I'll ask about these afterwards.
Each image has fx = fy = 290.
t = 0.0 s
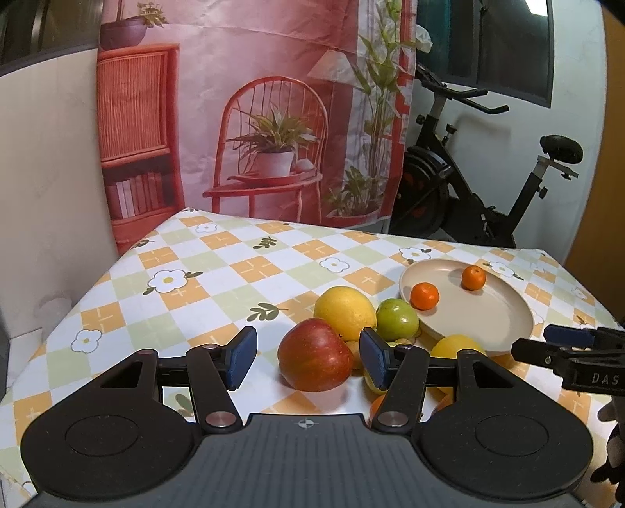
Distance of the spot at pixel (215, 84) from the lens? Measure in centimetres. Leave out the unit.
65.9

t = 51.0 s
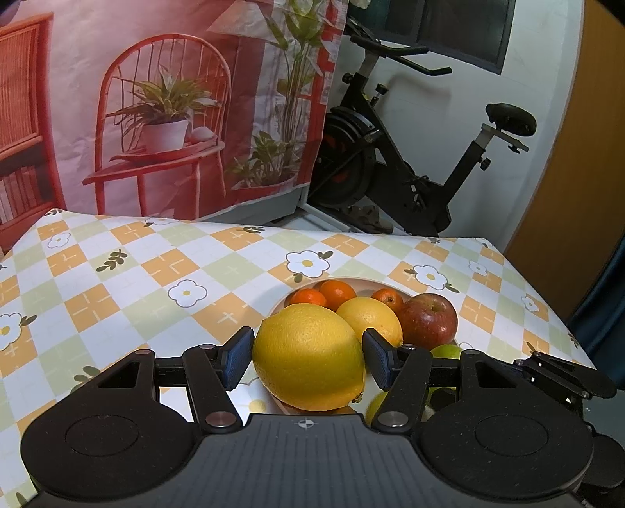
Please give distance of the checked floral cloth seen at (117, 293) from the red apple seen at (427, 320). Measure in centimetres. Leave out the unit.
32.0

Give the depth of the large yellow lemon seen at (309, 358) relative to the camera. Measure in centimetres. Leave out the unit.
12.4

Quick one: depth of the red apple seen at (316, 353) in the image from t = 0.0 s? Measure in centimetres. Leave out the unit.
21.5

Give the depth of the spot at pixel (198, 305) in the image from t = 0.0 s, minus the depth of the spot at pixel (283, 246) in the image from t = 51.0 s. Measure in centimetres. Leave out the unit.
-7.4

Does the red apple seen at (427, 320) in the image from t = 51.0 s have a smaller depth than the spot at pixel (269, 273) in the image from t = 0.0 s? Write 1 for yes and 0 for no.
1

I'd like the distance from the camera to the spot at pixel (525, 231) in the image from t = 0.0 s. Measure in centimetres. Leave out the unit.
122.6

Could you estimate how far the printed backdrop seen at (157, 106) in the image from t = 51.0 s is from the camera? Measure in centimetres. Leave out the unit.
60.1

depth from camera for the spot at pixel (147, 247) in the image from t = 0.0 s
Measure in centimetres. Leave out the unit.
43.7

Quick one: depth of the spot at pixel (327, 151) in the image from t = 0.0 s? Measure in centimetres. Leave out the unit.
102.2

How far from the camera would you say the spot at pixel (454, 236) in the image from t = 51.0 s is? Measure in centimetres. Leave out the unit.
136.9

